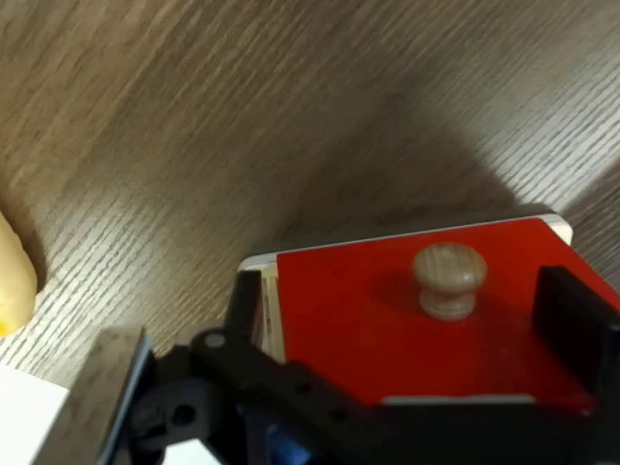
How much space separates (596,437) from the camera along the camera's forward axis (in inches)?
2.93

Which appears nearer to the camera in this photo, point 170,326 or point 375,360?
point 375,360

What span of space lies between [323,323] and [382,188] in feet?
0.228

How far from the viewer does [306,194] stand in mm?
208

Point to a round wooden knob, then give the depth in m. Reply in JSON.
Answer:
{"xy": [448, 277], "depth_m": 0.155}

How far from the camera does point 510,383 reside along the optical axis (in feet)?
0.461

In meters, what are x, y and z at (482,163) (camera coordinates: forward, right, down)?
(0.206, 0.071, -0.029)

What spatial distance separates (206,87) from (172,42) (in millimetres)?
18

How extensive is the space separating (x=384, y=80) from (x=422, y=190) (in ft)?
0.165

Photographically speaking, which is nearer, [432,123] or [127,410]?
[127,410]

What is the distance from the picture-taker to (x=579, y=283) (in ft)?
0.467

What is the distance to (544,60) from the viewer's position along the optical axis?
18.5 cm

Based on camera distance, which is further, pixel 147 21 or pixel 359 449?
pixel 147 21

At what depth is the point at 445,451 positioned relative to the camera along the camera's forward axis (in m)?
0.076

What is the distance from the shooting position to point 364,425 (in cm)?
7.9

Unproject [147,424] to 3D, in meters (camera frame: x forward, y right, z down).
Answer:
(0.110, -0.035, 0.042)

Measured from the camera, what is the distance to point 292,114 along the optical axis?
0.622 ft

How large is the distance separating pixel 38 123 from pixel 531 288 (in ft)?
0.606
